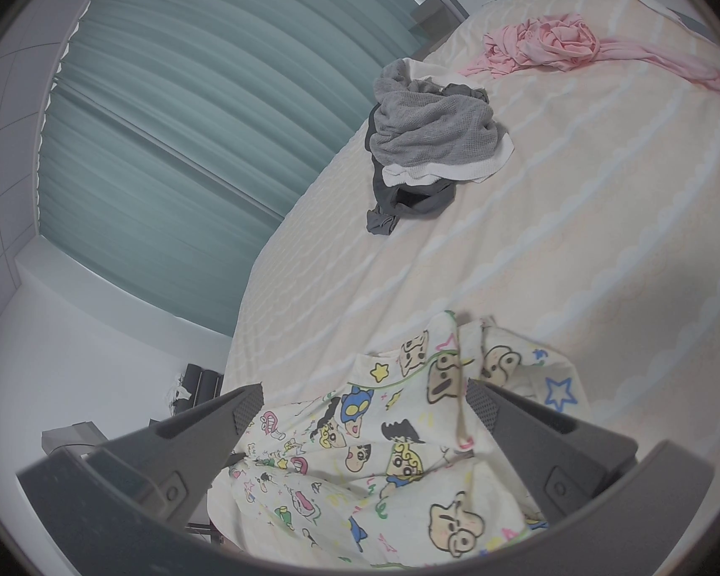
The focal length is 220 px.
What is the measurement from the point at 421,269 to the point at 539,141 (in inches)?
8.97

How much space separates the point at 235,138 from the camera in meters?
1.053

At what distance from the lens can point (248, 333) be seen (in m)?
0.776

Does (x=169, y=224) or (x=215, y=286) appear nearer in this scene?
(x=169, y=224)

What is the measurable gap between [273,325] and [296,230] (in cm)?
44.8

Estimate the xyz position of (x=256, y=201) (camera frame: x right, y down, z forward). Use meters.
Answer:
(-0.729, -0.597, 1.363)

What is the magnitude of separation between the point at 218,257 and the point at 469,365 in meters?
1.926

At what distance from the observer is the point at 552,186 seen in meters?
0.163

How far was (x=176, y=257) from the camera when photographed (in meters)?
1.474

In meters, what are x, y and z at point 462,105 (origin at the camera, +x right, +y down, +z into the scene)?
(0.138, -0.241, 0.216)

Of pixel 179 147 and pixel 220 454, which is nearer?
pixel 220 454

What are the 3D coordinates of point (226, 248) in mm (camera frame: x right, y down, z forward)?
(-1064, -305, 1550)

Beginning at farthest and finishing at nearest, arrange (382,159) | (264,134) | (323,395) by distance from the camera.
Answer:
(264,134), (382,159), (323,395)

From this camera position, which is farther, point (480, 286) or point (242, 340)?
point (242, 340)

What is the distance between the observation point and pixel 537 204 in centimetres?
17.2

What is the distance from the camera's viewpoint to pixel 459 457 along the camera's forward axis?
5.19 inches

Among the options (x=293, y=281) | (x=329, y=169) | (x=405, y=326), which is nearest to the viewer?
(x=405, y=326)

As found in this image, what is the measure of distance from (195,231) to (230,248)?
0.314 meters

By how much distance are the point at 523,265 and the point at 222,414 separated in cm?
23.3

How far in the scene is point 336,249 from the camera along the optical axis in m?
0.481

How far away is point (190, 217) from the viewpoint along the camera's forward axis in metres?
1.305

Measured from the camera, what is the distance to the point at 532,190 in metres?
0.180

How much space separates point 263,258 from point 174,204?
2.921ft
